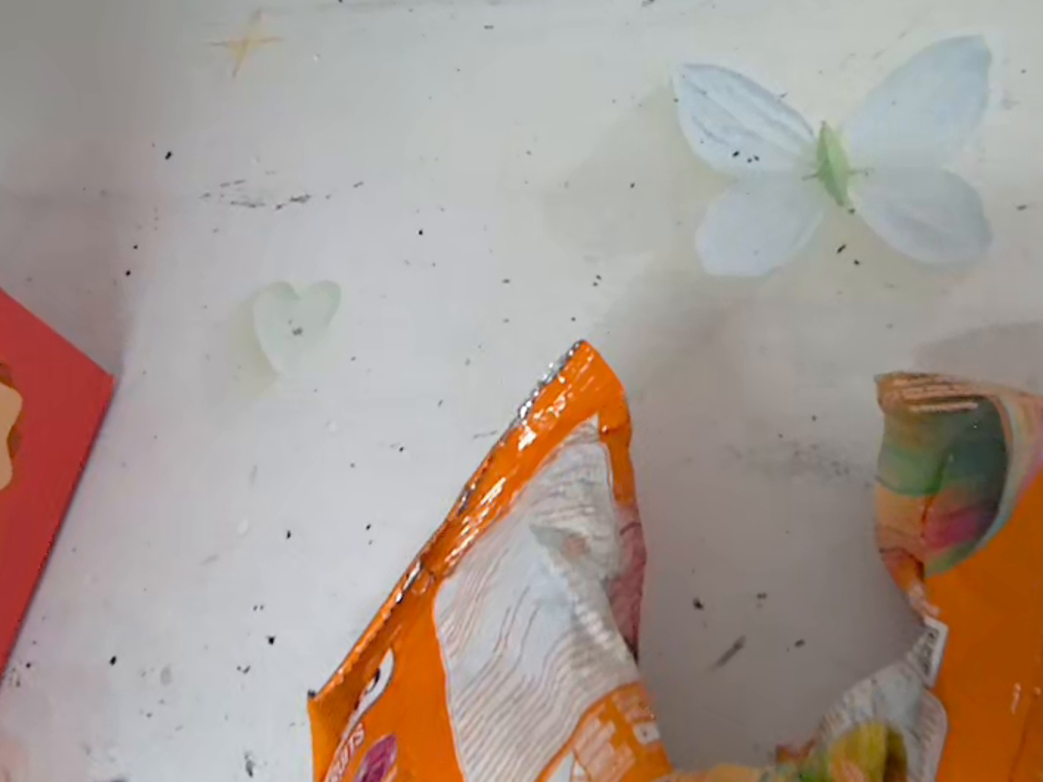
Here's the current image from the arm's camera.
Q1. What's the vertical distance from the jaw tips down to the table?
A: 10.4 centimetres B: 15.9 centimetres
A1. B

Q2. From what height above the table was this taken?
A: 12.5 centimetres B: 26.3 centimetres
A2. B

